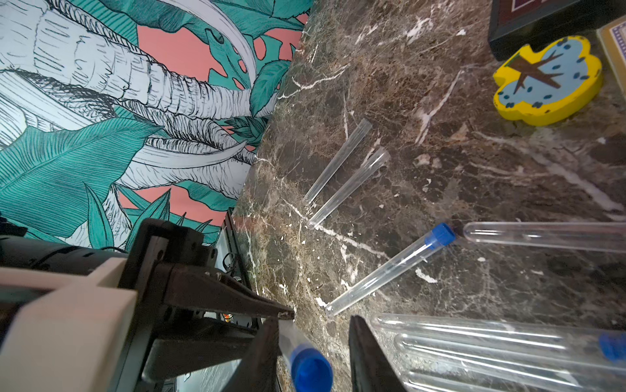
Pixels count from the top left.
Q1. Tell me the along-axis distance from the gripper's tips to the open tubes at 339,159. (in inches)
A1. 9.7 in.

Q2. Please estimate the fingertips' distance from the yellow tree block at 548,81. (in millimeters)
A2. 204 mm.

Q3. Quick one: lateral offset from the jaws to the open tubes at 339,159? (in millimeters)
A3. 39 mm to the right.

